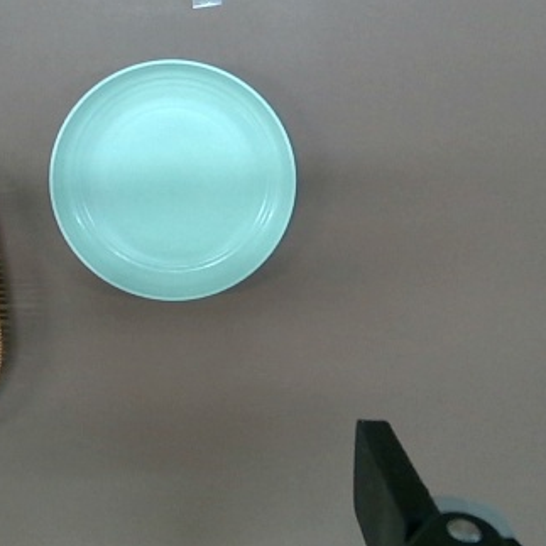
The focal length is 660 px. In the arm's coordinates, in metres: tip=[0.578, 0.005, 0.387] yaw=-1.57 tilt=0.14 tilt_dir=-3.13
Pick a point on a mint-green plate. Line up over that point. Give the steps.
Mint-green plate: pixel (171, 166)
Where the gripper would land: (191, 157)
Offset right in the picture ~ -0.016 m
Offset up in the picture ~ -0.008 m
Picture right, in the arm's axes = (cos(yaw), sin(yaw)) = (cos(-1.57), sin(-1.57)) = (0.001, -1.000)
Picture up, in the arm's axes = (-sin(yaw), cos(yaw)) = (1.000, 0.001)
Move = offset right * picture right + offset up * picture up = -0.016 * (0.001, -1.000) + (-0.008) * (1.000, 0.001) = (-0.008, 0.016) m
Target = tip + move = (0.578, 0.005) + (-0.008, 0.016) = (0.570, 0.021) m
Distance to move = sqrt((-0.008)**2 + 0.016**2) = 0.018 m
Lined up before moving (within 0.02 m)? 0.018 < 0.02, so yes
